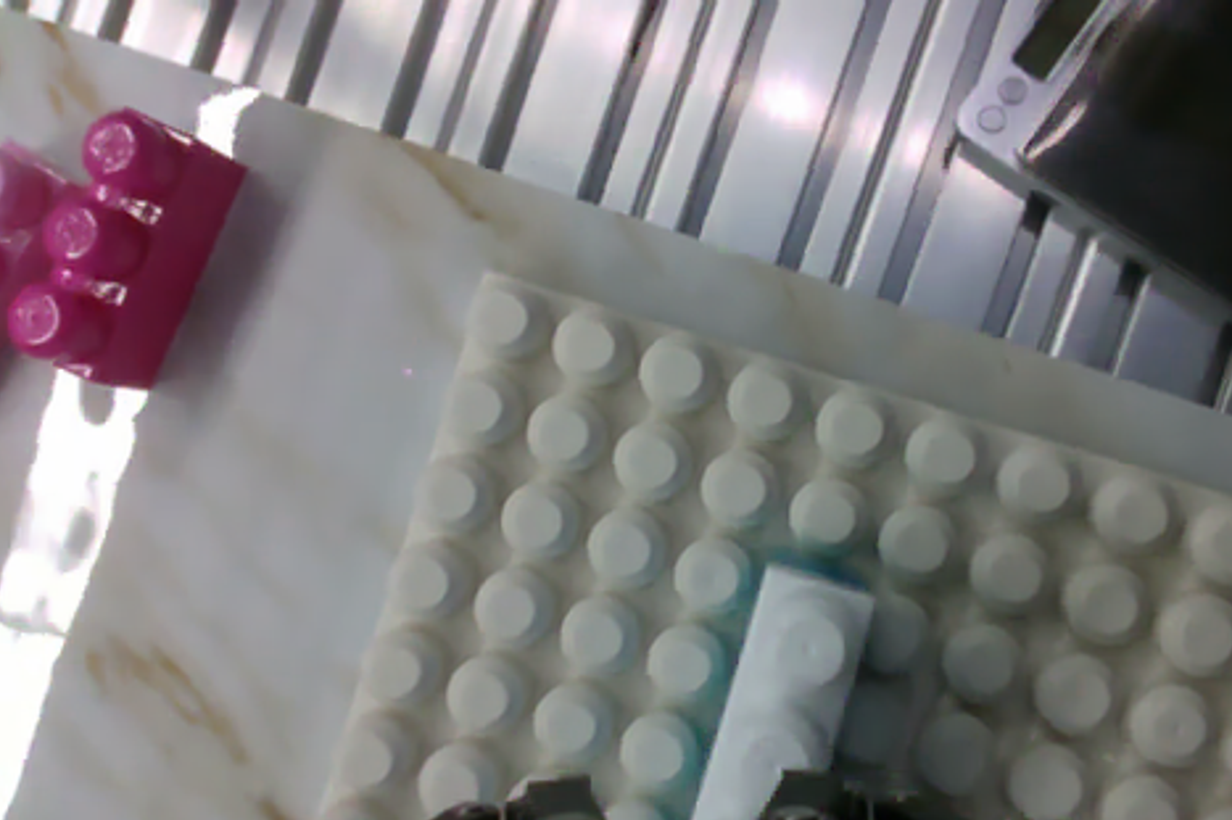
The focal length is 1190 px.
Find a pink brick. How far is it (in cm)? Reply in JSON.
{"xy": [130, 235], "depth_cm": 41.5}
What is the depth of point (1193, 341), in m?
0.435
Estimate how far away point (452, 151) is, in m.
0.455
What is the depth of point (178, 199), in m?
0.427
